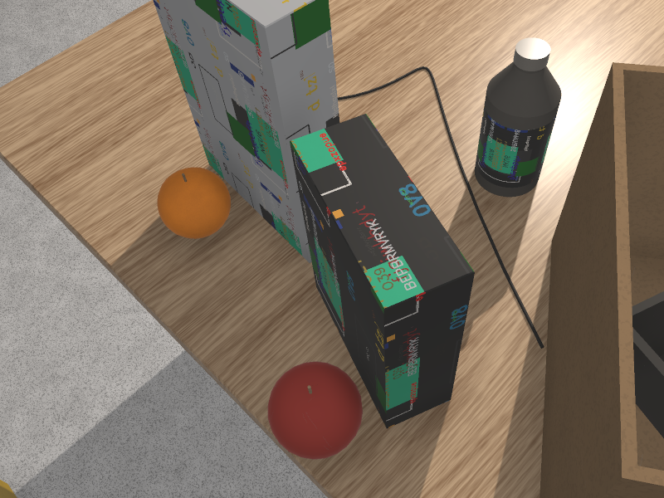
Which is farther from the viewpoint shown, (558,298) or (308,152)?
(558,298)

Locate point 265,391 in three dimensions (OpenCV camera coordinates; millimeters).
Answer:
(-60, 127, 576)

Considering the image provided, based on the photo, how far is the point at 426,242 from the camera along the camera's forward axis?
408mm

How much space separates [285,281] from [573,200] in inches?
10.95

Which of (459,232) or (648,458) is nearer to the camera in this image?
(648,458)

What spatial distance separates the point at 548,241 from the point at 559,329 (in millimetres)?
143

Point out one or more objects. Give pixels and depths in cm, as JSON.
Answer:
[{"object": "bottle", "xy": [517, 122], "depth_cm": 59.6}, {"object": "box", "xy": [383, 267], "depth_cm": 39.9}]

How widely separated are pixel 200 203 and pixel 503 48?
0.447m

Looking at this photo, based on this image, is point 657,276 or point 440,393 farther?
point 657,276

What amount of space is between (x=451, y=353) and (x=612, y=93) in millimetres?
217

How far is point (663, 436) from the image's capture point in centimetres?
46.0

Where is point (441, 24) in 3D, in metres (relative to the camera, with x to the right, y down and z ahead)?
(0.146, -0.298, 0.857)

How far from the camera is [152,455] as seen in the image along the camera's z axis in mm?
1370

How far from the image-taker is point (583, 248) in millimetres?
476

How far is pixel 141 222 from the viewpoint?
701 mm

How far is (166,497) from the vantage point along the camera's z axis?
4.319 ft

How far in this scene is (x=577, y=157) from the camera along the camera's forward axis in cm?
70.5

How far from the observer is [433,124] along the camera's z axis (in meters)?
0.752
